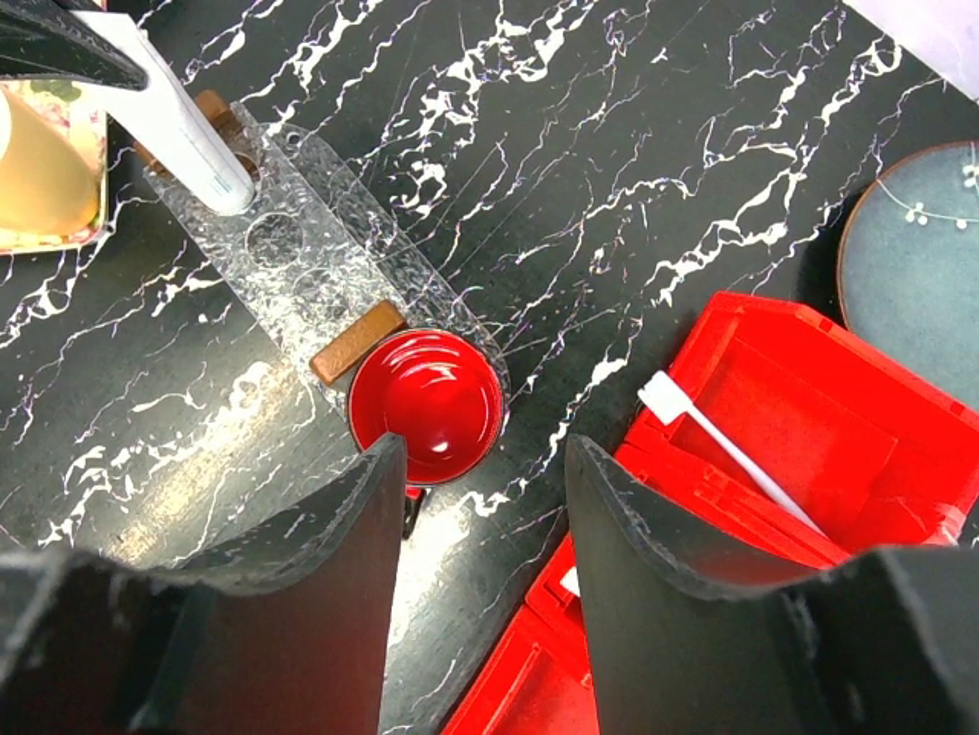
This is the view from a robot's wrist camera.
sideways move to the grey-blue plate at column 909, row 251 ... 30.3 centimeters right
depth reading for the toothbrush at column 661, row 394 ... 37.0 centimeters
the grey-blue plate forward offset from the fingertips along the approach axis ... 26.2 centimeters
left/right shift for the toothbrush at column 661, row 394 ... 10.5 centimeters right
